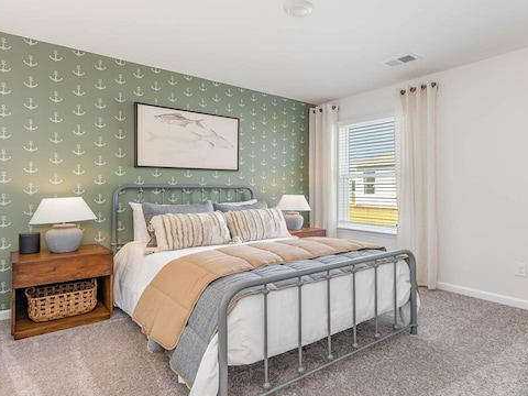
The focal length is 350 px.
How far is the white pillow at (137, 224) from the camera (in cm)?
328.5
